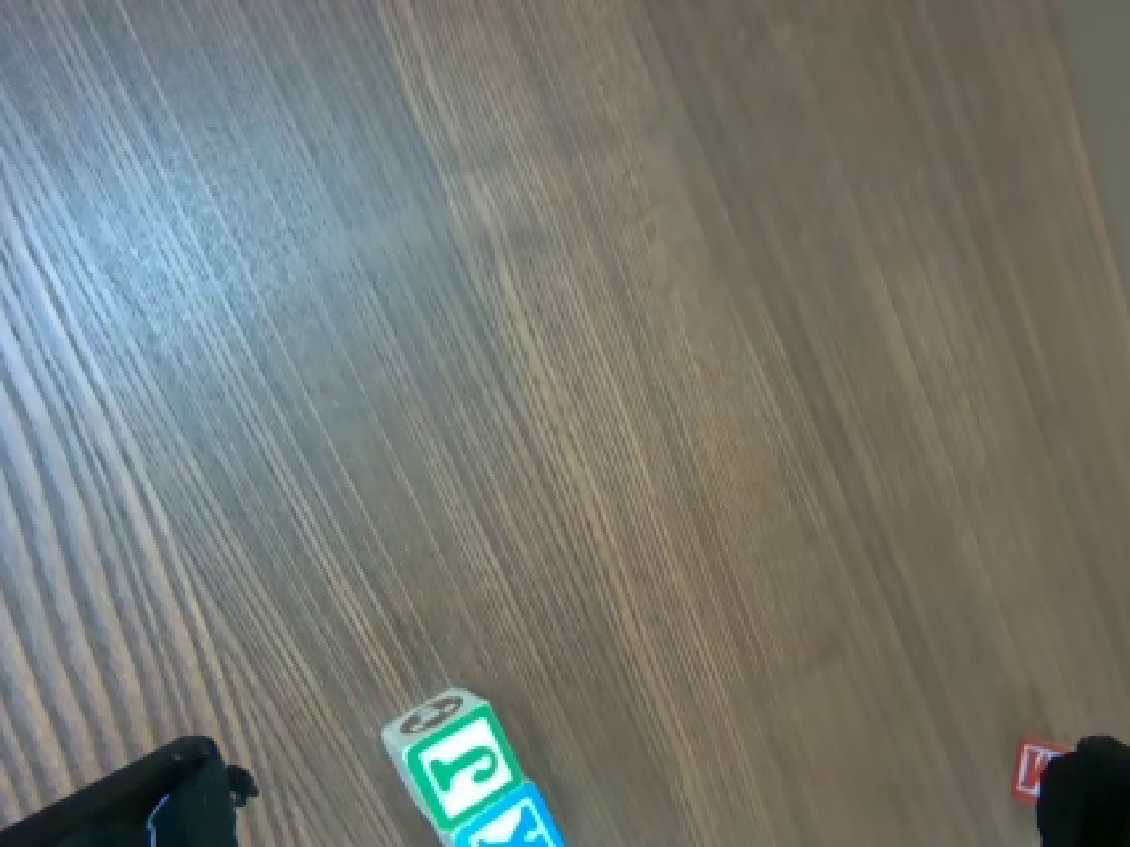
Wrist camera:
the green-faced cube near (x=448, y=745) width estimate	3.2 centimeters
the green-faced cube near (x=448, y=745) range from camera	25.7 centimeters
